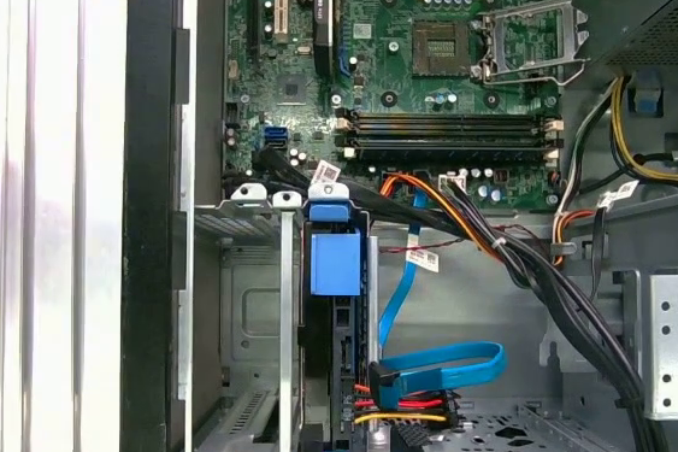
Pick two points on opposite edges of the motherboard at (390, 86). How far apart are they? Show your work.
Actual span ≈ 24.3 cm
Edges: (226, 84), (558, 89)
Apparent span = √((558 - 226)² + (89 - 84)²) = 332 px
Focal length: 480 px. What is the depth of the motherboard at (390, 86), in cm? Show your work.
Distance = focal length · actual span / apparent span = 480 · 24.3 / 332 = 35.1 cm
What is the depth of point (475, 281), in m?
0.36
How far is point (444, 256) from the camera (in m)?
0.36
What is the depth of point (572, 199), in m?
0.34
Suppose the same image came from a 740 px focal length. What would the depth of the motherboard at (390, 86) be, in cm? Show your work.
Distance = focal length · actual span / apparent span = 740 · 24.3 / 332 = 54.2 cm
